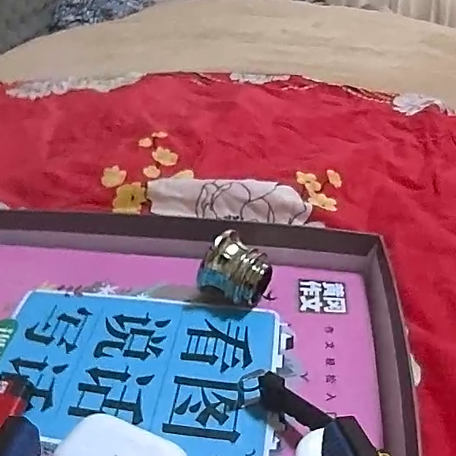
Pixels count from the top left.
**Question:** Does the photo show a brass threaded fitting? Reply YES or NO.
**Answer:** YES

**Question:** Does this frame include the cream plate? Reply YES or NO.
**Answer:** NO

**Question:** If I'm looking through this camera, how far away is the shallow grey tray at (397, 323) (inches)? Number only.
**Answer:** 9.7

